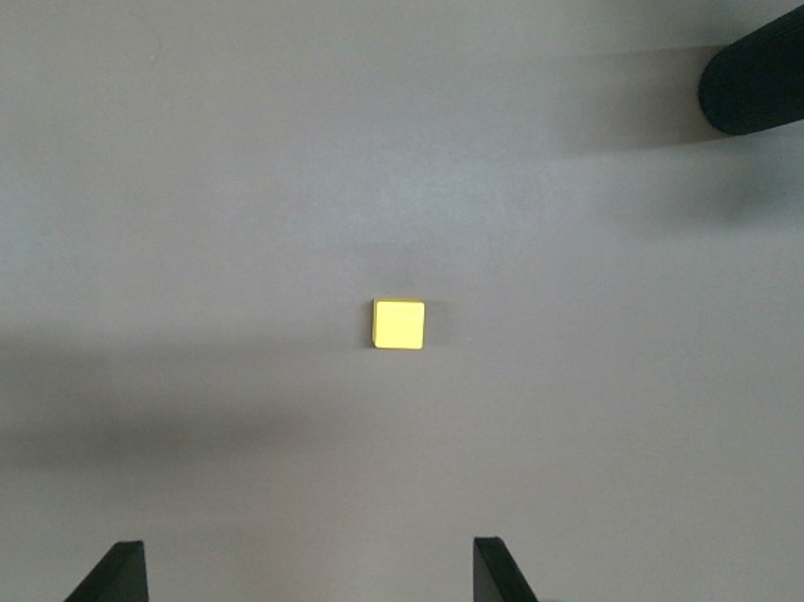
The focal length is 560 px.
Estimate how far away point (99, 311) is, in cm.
63.1
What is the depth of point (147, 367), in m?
0.644
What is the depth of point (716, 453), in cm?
67.3
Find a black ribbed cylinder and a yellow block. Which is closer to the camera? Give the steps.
Black ribbed cylinder: at (751, 89), depth ≈ 53.0 cm
Yellow block: at (396, 316), depth ≈ 58.8 cm
Depths: 53.0 < 58.8
Answer: black ribbed cylinder
